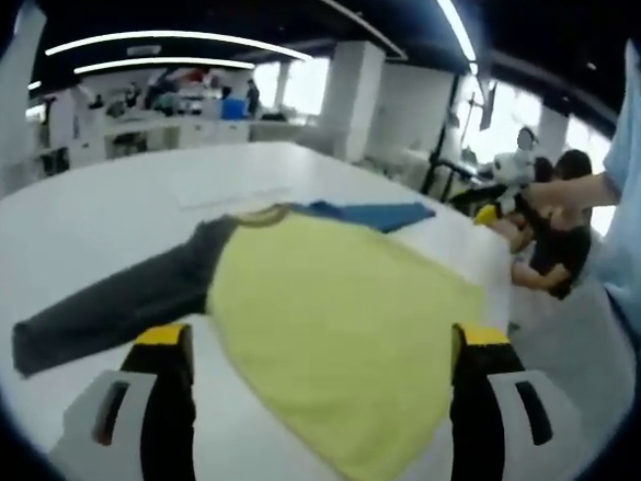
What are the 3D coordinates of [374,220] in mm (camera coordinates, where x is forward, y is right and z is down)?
(502, 118, -43)

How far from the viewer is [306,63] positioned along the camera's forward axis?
430.0cm

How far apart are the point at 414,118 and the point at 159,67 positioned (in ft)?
20.39

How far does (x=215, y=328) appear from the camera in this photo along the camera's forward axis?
215 millimetres

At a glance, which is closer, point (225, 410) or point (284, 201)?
point (225, 410)

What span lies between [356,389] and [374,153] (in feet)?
16.64

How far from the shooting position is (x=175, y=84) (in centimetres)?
401.2

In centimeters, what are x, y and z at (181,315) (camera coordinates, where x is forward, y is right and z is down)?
(21.3, -15.2, 8.3)

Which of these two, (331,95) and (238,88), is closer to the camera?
(331,95)

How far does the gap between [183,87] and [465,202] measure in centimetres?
650.2

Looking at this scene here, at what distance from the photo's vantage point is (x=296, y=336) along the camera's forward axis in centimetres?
22.6

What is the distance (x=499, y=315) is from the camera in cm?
29.9

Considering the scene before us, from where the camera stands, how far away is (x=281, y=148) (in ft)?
3.36

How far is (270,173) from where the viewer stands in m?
0.67

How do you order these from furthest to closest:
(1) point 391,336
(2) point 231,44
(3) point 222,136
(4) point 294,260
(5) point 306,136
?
1. (2) point 231,44
2. (5) point 306,136
3. (3) point 222,136
4. (4) point 294,260
5. (1) point 391,336

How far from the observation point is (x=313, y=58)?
412.8cm

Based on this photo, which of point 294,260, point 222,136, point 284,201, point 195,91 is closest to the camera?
point 294,260

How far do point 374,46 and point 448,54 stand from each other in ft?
4.80

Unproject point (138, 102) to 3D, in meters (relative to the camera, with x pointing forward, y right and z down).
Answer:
(3.581, -4.456, -3.281)

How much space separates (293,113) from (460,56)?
382.8cm

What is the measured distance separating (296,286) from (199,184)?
40.7 cm

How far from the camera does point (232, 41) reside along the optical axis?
3.44 meters
